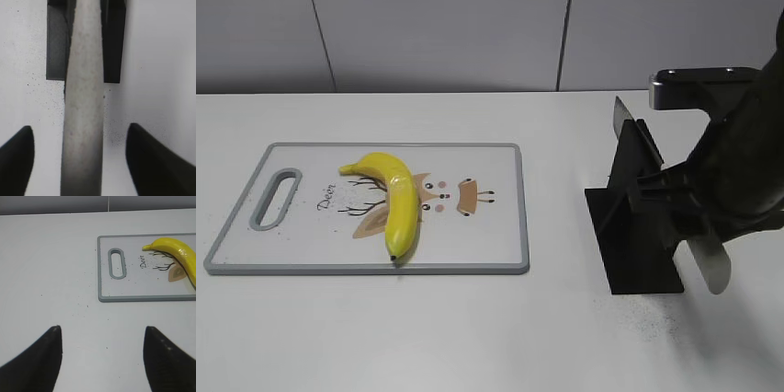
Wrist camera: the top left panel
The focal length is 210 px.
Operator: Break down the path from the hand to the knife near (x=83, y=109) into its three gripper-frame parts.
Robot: 0.0 centimetres right, 3.2 centimetres up, 2.2 centimetres back
